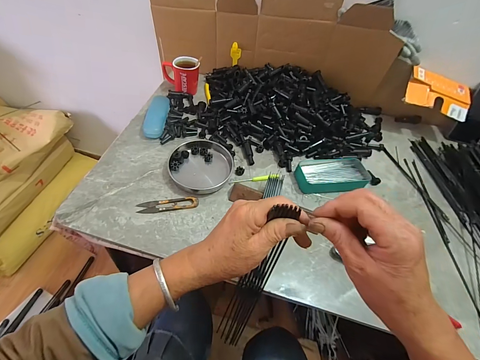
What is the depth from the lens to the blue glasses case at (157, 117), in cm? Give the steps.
Edge pixels: (162, 95), (149, 138)
Actual size parallel to the image plane ≈ 11.8 cm
Size in the image = √((162 − 149)² + (138 − 95)²) = 45 px
Focal length ≈ 250 px
Depth = focal length × actual size / size in the image = 250 × 11.8 / 45 = 65.6 cm
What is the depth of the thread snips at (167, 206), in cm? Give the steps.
Edge pixels: (136, 207), (198, 200)
Actual size parallel to the image plane ≈ 12.1 cm
Size in the image = √((198 − 136)² + (207 − 200)²) = 62 px
Depth = focal length × actual size / size in the image = 250 × 12.1 / 62 = 48.8 cm
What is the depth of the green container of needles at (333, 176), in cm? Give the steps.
Edge pixels: (294, 178), (369, 173)
Actual size parallel to the image plane ≈ 17.0 cm
Size in the image = √((369 − 294)² + (178 − 173)²) = 75 px
Depth = focal length × actual size / size in the image = 250 × 17.0 / 75 = 56.7 cm
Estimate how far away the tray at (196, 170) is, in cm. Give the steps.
Edge pixels: (167, 166), (233, 166)
Actual size parallel to the image plane ≈ 14.7 cm
Size in the image = 233 − 167 = 66 px
Depth = focal length × actual size / size in the image = 250 × 14.7 / 66 = 55.7 cm
